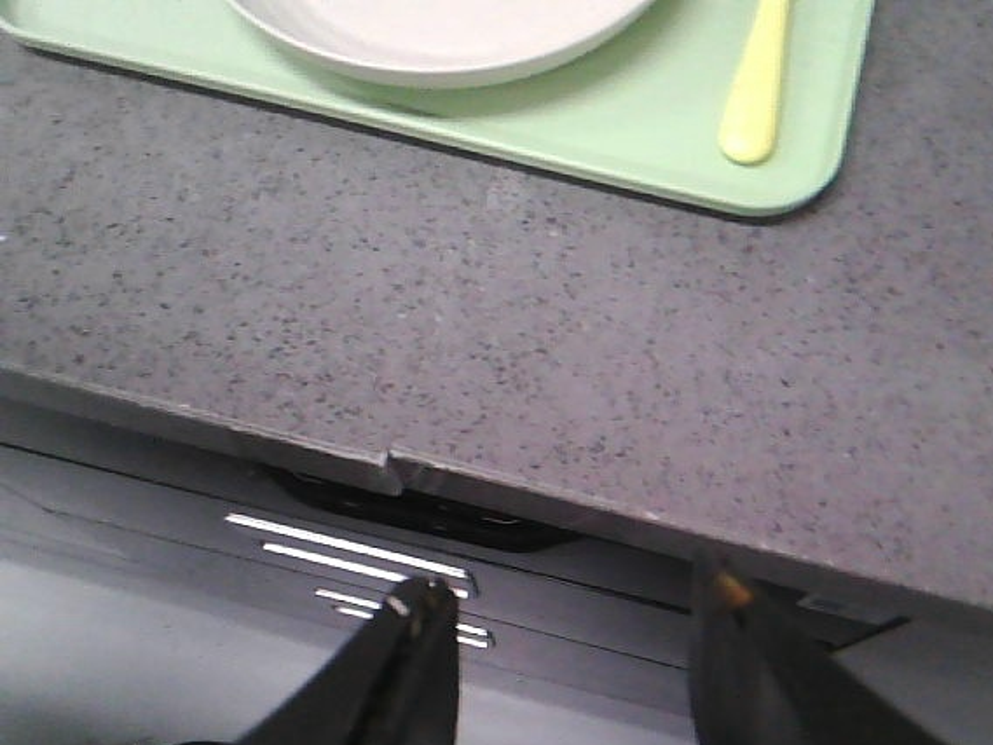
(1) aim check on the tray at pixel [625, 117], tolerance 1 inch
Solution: no
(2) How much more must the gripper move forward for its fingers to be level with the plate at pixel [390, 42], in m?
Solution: 0.306 meters
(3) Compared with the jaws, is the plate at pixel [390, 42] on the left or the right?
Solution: left
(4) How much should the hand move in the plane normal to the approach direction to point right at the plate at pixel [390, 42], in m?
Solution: left 0.076 meters, up 0.084 meters
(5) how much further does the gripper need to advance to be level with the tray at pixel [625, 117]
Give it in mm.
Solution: 281 millimeters
